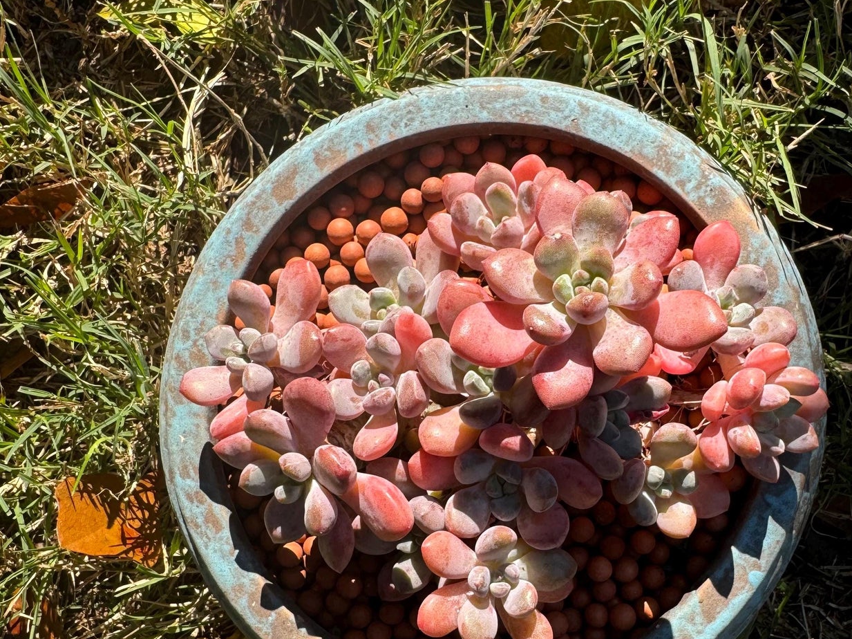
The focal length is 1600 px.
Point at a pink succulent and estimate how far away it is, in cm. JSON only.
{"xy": [311, 475], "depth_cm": 40.1}
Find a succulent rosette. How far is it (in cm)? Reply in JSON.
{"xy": [258, 346], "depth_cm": 40.1}
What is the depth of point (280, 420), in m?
0.40
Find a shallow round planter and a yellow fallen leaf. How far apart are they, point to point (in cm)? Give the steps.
Shallow round planter: at (230, 538), depth ≈ 44.1 cm
Yellow fallen leaf: at (166, 15), depth ≈ 54.6 cm
Difference in the image plane ≈ 17.5 cm
Depth difference = 54.6 − 44.1 = 10.5 cm
Total distance = √(difference in the image plane² + depth difference²) = √(17.5² + 10.5²) = 20.4 cm
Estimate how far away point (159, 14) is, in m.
0.54
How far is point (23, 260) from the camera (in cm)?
55.9
